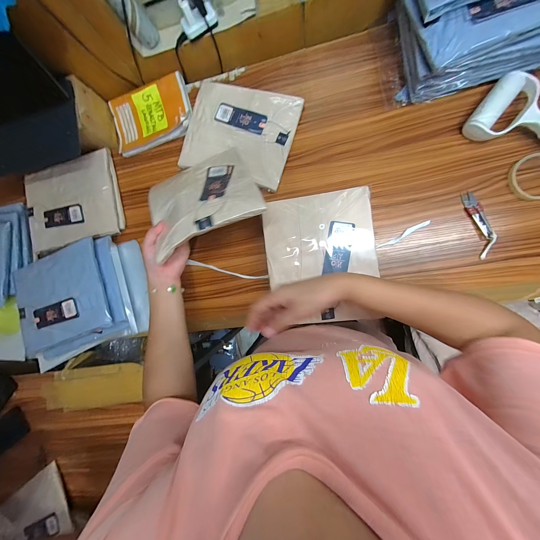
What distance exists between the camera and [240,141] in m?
0.520

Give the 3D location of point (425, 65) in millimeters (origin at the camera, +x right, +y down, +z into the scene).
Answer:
(271, -356, 397)

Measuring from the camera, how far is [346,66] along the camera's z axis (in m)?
0.493

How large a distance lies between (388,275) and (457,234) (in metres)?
0.155

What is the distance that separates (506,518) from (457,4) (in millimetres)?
623

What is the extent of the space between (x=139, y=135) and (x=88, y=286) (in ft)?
1.300

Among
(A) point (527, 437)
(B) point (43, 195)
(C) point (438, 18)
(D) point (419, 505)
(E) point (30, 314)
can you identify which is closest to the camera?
(D) point (419, 505)

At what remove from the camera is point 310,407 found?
7.61 inches

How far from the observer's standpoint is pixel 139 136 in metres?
0.588

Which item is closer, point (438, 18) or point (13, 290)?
point (438, 18)

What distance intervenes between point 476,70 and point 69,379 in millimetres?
1122

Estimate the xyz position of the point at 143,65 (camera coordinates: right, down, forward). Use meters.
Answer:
(-0.295, -0.476, 0.531)

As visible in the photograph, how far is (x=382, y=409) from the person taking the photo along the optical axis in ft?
0.612

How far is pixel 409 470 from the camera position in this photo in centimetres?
15.0

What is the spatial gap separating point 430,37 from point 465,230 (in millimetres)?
339

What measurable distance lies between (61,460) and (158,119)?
3.114ft

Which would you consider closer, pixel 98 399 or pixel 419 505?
pixel 419 505

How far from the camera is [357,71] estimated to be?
488 mm

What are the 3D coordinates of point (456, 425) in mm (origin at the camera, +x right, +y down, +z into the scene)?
(141, 118, 173)

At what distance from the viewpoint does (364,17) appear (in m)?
0.492

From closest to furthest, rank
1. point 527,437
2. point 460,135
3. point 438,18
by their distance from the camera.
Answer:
point 527,437, point 438,18, point 460,135

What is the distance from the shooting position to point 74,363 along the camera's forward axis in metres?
0.629
